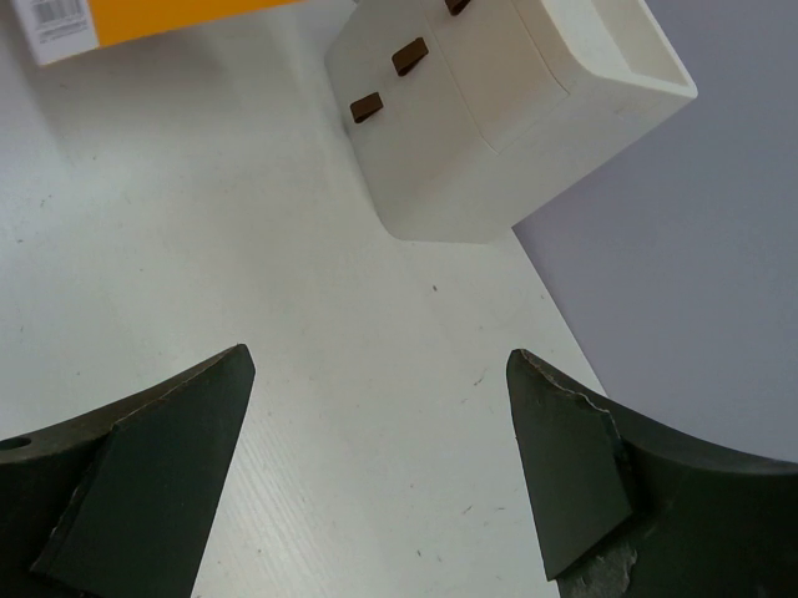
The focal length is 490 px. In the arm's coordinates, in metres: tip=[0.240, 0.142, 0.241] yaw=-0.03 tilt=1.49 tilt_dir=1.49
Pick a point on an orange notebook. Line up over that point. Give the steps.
Orange notebook: at (62, 28)
Going straight down, the gripper lands at: (168, 494)
Offset right in the image ≈ -0.140 m
Offset up in the image ≈ 0.192 m
Image right, in the arm's axes = (cos(yaw), sin(yaw)) = (cos(-0.03), sin(-0.03)) = (1.000, -0.030)
Image up, in the arm's axes = (-sin(yaw), cos(yaw)) = (0.030, 1.000)
Move = offset right · image right + offset up · image up = -0.140 · (1.000, -0.030) + 0.192 · (0.030, 1.000) = (-0.134, 0.196) m
Target = tip + move = (0.240, 0.142) + (-0.134, 0.196) = (0.106, 0.338) m
Distance to move = √((-0.134)² + 0.196²) = 0.237 m
Lined up before moving (within 0.02 m)? 0.237 ≥ 0.02, so no
